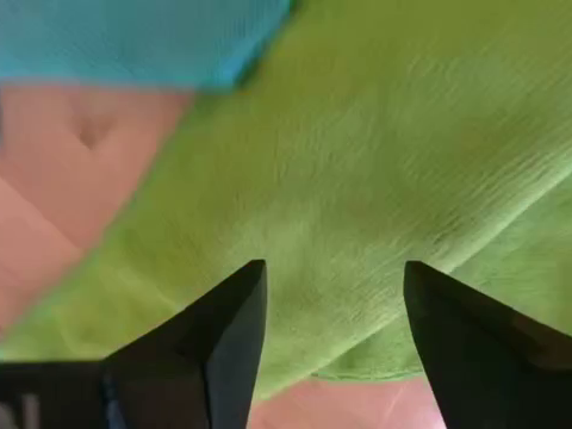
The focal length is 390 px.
[INFO] the spot at pixel (311, 232) distance from lens: 5.3 inches
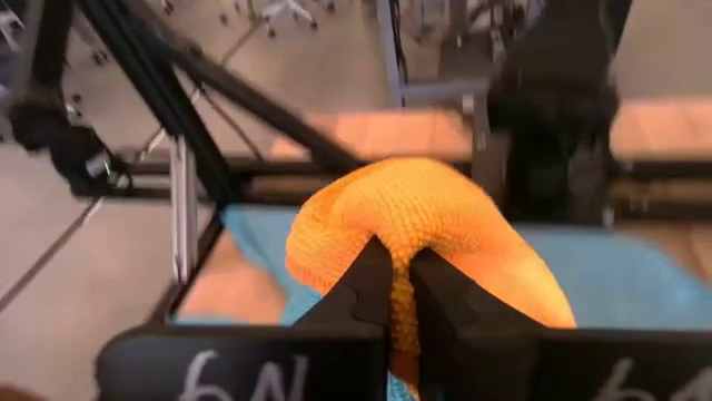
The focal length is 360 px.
[INFO] the spot at pixel (694, 271) distance from lens: 11.5 inches
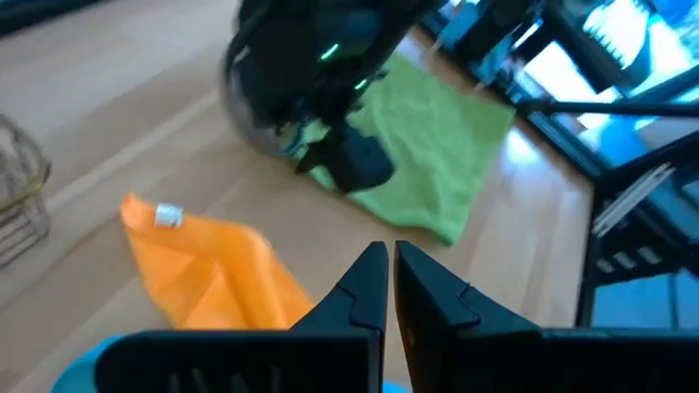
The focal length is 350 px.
[INFO] the spot at pixel (38, 64) distance from lens: 12.7 inches
